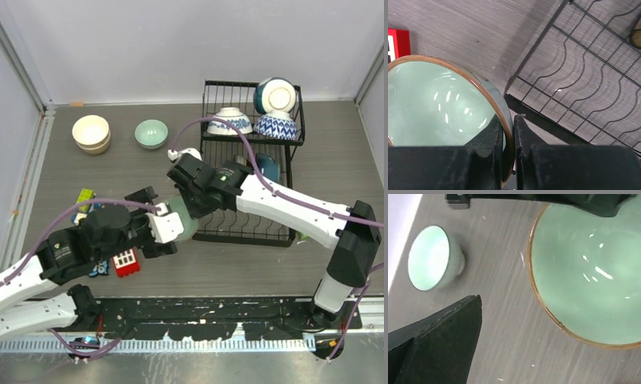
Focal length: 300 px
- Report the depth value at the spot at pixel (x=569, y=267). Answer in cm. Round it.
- 24 cm
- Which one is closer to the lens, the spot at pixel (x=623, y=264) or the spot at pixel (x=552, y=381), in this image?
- the spot at pixel (x=623, y=264)
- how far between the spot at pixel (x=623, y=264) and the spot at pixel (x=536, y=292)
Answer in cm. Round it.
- 7 cm
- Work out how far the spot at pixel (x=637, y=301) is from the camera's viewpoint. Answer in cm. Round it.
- 21 cm
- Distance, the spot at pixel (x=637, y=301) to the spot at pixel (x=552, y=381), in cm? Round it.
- 25 cm
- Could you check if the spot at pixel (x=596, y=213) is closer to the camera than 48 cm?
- yes
